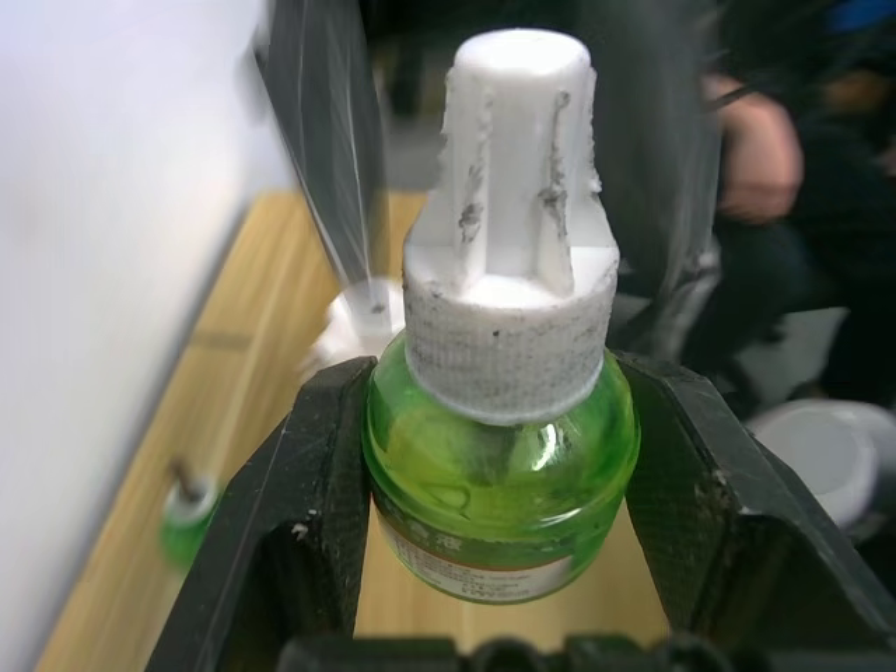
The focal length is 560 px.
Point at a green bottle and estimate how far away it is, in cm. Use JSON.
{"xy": [499, 462], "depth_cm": 6.7}
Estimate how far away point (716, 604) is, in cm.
6.3
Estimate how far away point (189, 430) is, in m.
0.34
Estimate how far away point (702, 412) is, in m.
0.07
